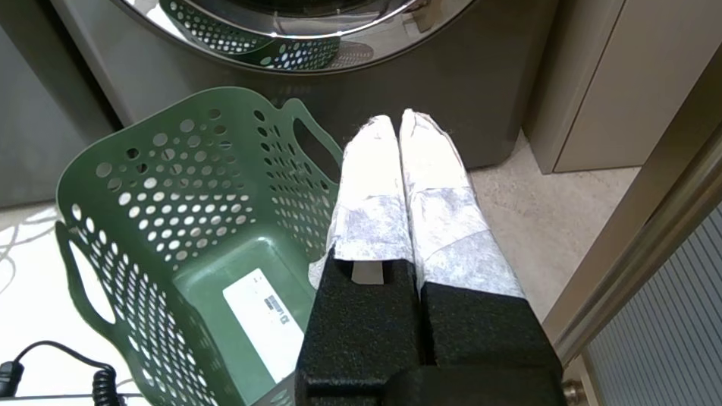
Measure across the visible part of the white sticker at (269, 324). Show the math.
Real span ≈ 6.8 cm
Endpoints: (248, 337), (289, 312)
Apparent span = √((289 - 248)² + (337 - 312)²) = 48 px
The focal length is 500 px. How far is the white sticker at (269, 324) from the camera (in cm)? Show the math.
Depth = focal length · real span / apparent span = 500 · 6.8 / 48 = 70.8 cm
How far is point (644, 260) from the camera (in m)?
0.429
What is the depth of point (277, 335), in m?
0.718
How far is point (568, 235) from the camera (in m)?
0.797
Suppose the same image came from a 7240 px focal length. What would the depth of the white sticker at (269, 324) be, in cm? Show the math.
Depth = focal length · real span / apparent span = 7240 · 6.8 / 48 = 1025.7 cm
